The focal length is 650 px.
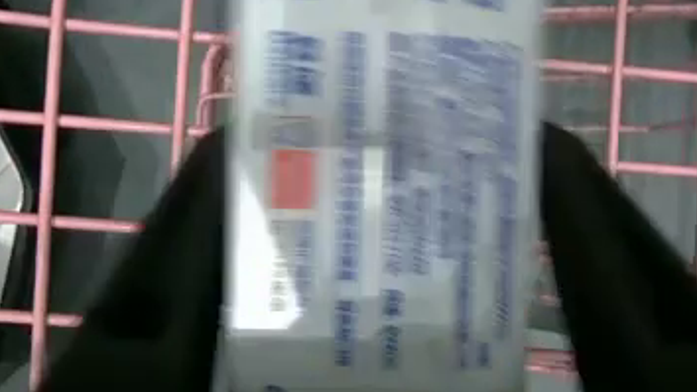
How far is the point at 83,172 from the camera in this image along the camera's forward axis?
730mm

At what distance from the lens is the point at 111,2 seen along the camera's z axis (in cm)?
74.5

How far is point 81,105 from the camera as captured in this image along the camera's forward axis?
2.492 ft

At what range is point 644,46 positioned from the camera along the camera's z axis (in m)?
0.756

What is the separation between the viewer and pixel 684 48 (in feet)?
2.466
